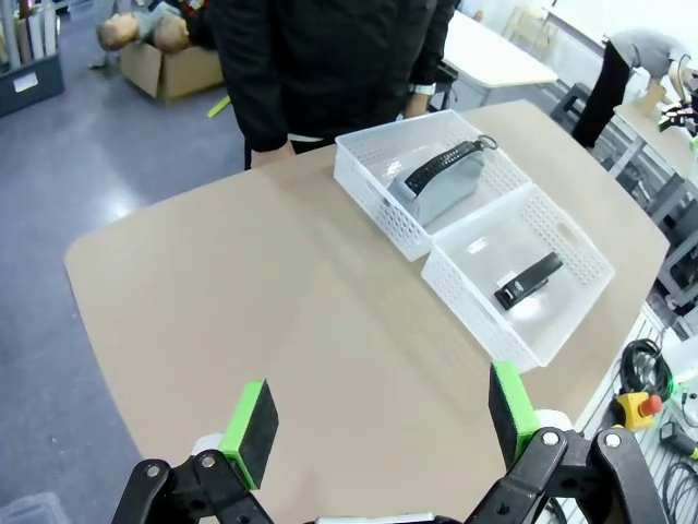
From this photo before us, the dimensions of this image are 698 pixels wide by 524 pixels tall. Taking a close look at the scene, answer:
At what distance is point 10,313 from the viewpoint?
1166 millimetres

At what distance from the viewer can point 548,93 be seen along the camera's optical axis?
306.7cm

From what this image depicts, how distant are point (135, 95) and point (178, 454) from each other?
7.838 ft

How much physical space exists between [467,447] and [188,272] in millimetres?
405

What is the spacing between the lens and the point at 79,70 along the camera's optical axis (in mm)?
2103

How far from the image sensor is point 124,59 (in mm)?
1962

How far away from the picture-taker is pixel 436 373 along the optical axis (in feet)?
1.556

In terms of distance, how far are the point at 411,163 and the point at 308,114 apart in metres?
0.231

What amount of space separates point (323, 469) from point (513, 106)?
100.8 centimetres

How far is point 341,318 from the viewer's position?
1.603 ft

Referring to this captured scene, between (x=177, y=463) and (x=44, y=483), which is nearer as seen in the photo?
(x=177, y=463)

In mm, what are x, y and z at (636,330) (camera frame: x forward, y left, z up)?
(794, -709, -154)

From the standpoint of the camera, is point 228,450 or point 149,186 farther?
point 149,186

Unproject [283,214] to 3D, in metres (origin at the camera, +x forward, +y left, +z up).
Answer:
(0.558, 0.096, 0.077)

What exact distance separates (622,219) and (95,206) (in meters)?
1.982

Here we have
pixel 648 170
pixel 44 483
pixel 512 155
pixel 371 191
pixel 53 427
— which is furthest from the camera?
pixel 648 170

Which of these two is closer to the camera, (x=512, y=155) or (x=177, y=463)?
(x=177, y=463)

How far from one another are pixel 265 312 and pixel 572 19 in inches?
146.90

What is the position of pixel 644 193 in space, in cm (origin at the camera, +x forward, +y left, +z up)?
(242.3, -226.3, 57.2)

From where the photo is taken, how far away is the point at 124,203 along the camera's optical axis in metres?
1.590

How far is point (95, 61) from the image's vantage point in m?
2.155

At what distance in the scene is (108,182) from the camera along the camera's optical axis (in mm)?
1628

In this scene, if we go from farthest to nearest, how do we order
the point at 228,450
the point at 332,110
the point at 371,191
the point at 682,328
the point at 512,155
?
1. the point at 682,328
2. the point at 512,155
3. the point at 332,110
4. the point at 371,191
5. the point at 228,450
